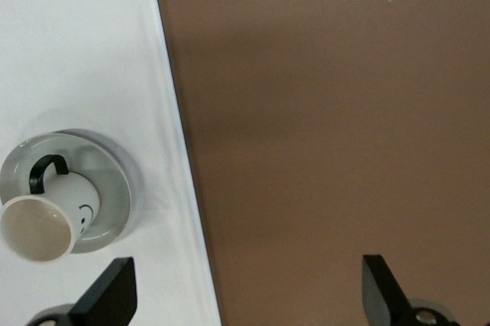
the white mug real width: 8cm
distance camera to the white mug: 47cm
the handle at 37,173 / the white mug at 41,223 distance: 6cm
